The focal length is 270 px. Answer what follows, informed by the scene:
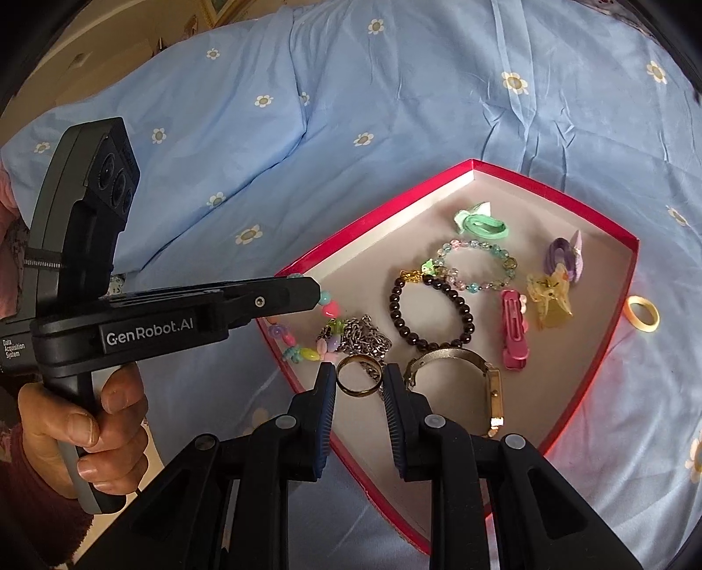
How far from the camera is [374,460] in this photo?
13.0cm

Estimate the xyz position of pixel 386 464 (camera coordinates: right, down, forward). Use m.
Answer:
(0.016, 0.089, 0.127)

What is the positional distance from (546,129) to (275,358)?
0.48 metres

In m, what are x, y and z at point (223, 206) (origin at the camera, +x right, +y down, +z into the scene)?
(-0.290, -0.207, 0.513)

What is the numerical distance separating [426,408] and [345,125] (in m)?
0.63

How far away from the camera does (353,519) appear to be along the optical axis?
0.354 ft

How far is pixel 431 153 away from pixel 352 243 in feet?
0.91

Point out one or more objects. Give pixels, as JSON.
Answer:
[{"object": "colourful beaded bracelet", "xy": [329, 309]}, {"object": "dark bead bracelet", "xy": [432, 307]}, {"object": "gold ring", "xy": [360, 378]}, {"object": "pastel crystal bracelet", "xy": [478, 262]}, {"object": "silver chain", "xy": [366, 337]}, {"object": "yellow hair tie", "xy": [642, 317]}]

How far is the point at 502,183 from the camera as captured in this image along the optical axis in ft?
0.81

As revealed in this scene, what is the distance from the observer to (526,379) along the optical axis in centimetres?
13.2

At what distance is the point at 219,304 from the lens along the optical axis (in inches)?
3.50

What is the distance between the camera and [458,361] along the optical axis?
0.15m

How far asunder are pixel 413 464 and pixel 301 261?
0.590 feet

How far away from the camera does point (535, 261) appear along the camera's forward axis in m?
0.18

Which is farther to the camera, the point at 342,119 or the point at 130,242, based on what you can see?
the point at 342,119

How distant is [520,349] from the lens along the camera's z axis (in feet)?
0.44

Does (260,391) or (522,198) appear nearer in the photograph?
(260,391)
